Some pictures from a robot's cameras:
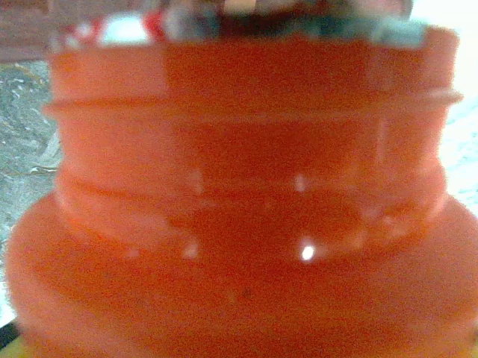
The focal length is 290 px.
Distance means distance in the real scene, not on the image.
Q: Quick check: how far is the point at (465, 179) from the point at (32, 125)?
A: 5.6in
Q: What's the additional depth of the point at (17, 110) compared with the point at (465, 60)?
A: 0.8in
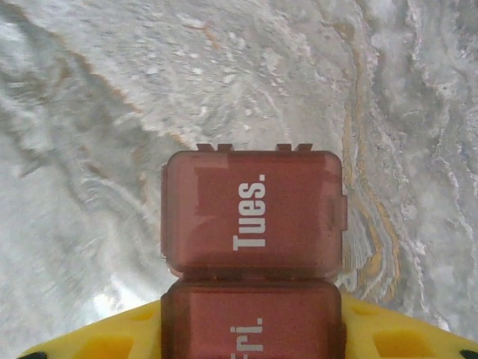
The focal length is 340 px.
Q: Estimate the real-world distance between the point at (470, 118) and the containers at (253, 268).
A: 4.7in
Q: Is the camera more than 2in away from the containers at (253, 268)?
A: Yep
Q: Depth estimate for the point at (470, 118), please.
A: 5.4in
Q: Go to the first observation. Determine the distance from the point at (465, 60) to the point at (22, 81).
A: 4.7in
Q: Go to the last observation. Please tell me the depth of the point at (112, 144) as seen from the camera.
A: 6.6in
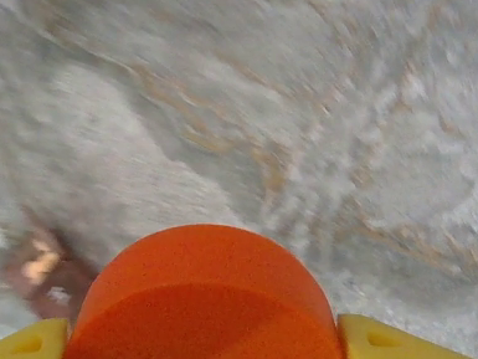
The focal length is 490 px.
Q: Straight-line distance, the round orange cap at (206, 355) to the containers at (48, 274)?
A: 9.8in
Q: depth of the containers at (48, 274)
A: 11.6in
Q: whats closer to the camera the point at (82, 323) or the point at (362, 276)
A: The point at (82, 323)
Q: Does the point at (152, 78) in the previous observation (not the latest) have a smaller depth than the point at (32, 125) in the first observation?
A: Nope
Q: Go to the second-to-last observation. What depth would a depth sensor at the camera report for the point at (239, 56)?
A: 6.2in
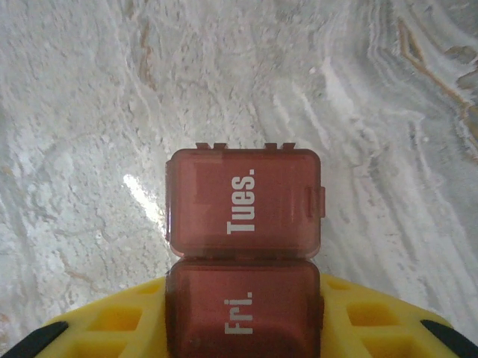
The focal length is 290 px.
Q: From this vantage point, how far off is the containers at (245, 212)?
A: 2.9in
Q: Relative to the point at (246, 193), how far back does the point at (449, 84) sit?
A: 1.6in
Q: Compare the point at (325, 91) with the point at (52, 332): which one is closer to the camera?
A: The point at (52, 332)
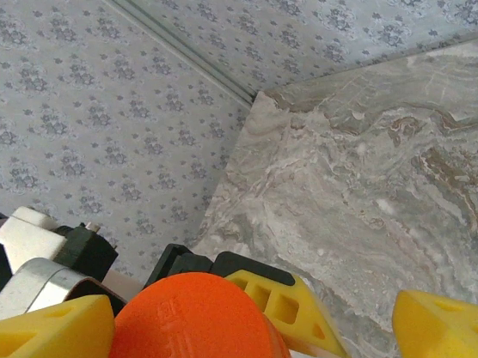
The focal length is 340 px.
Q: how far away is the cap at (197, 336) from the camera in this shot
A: 3.4in
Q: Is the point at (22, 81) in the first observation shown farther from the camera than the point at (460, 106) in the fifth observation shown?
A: Nope
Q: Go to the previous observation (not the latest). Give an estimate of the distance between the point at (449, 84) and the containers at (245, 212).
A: 4.0in
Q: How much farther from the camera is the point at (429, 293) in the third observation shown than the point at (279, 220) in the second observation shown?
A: 8.2in
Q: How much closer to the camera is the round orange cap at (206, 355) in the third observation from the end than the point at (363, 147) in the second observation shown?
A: 2.7in
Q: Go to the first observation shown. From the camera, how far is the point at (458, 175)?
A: 3.7in
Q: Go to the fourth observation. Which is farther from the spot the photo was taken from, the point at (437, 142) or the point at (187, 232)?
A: The point at (437, 142)
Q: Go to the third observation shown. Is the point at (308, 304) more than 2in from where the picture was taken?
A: Yep
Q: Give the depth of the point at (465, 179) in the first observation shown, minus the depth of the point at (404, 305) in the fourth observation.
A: 1.0in
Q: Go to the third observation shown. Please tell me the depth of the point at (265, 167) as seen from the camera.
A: 11.6in
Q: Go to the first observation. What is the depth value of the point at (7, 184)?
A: 4.6in
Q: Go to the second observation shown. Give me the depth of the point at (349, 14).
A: 5.8in
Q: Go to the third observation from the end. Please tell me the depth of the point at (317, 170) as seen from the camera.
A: 11.4in
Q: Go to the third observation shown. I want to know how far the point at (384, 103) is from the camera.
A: 11.2in
